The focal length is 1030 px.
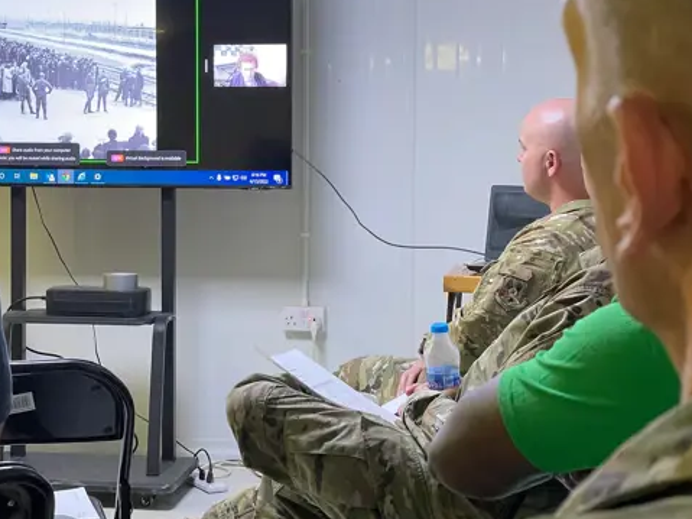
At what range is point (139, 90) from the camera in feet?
11.1

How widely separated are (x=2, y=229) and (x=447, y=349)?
7.20ft

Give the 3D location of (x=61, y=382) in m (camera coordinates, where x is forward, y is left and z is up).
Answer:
(1.50, 0.42, -0.18)

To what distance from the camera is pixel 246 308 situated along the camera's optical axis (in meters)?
3.74

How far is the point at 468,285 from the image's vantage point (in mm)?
2937

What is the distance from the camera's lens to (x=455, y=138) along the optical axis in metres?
3.66

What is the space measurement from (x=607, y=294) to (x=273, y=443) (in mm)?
567

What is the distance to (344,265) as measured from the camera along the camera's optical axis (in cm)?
370

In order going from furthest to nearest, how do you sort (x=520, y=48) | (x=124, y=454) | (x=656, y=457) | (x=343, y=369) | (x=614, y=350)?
1. (x=520, y=48)
2. (x=343, y=369)
3. (x=124, y=454)
4. (x=614, y=350)
5. (x=656, y=457)

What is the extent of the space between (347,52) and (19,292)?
1409mm

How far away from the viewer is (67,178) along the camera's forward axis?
3383 millimetres

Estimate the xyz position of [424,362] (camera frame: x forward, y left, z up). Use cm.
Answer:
(248, -19, -25)

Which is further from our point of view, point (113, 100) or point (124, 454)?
point (113, 100)

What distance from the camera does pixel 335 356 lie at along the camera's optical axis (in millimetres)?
3736

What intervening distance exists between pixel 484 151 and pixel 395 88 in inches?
15.0

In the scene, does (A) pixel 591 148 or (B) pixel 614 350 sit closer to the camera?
(A) pixel 591 148

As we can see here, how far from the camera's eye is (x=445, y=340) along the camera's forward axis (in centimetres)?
218

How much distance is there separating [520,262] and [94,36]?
1.98 m

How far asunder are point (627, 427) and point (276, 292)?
269cm

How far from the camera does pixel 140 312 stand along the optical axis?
10.9 feet

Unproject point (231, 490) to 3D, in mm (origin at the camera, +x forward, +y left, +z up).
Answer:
(3344, 372, -755)

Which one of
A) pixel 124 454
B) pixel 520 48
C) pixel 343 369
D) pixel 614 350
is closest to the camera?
pixel 614 350

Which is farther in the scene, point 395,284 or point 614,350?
point 395,284
